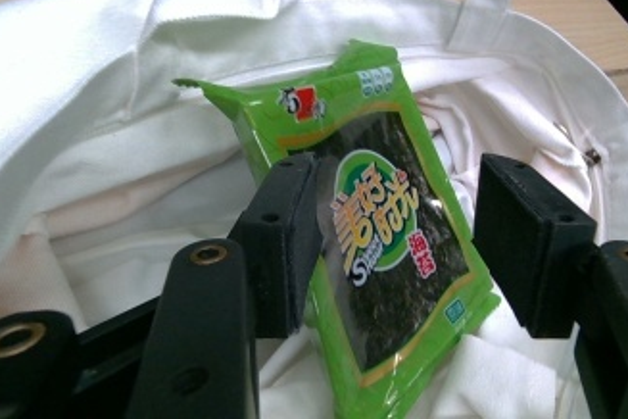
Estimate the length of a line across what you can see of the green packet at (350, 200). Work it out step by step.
Physical size ~ 12.8 cm
Edge pixels: (292, 79), (433, 372)
Apparent size = sqrt((433 - 292)**2 + (372 - 79)**2) = 325 px
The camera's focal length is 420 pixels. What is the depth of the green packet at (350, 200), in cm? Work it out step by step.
Depth = focal length * physical size / apparent size = 420 * 12.8 / 325 = 16.5 cm
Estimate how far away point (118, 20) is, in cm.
15.3
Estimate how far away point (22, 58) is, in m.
0.127
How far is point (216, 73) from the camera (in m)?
0.167
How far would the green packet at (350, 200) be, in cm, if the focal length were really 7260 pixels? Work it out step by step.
Depth = focal length * physical size / apparent size = 7260 * 12.8 / 325 = 285.9 cm
